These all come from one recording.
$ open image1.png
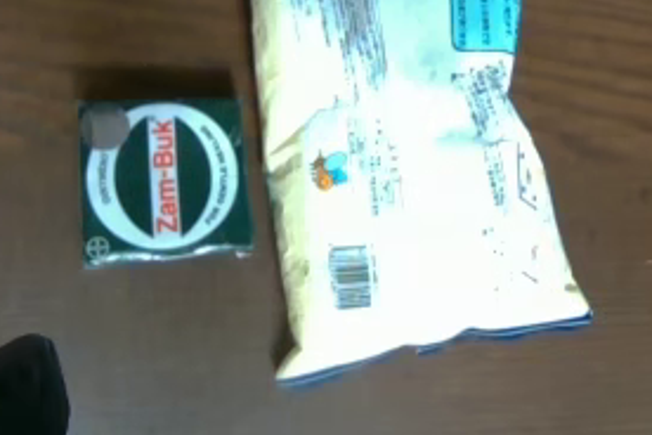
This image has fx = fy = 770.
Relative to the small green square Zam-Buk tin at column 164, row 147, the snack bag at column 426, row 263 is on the right in the image.
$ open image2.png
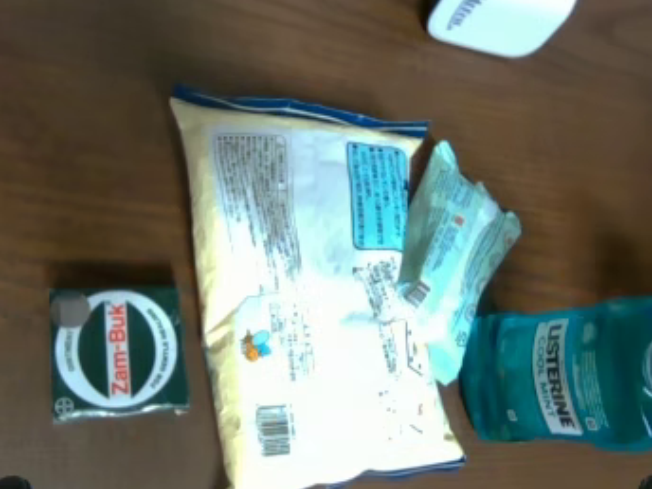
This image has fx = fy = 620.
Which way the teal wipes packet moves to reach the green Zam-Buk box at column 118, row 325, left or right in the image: left.
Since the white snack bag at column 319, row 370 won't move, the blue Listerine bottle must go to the left in the image to meet it.
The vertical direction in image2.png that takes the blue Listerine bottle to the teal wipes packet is up.
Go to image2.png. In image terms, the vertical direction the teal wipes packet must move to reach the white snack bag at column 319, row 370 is down.
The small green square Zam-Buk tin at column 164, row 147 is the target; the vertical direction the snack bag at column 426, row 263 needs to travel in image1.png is up.
